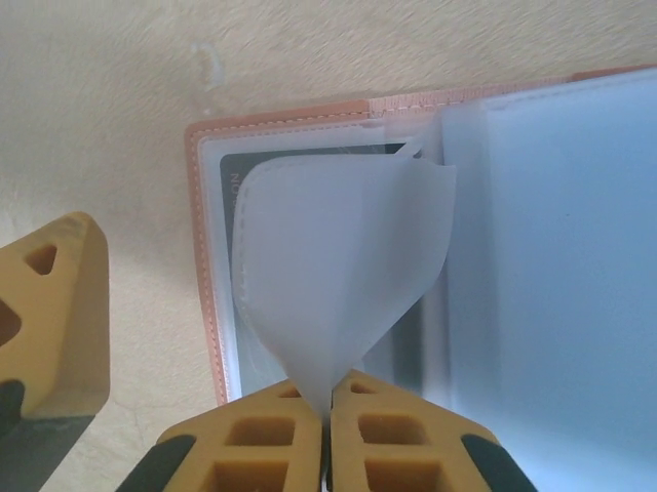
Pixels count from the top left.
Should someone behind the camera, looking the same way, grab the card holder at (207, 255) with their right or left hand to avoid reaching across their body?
left
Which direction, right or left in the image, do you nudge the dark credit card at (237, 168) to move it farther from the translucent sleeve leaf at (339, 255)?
left
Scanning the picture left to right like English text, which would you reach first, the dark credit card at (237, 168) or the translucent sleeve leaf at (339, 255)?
the dark credit card
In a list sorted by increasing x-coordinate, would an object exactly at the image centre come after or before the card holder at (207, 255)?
after
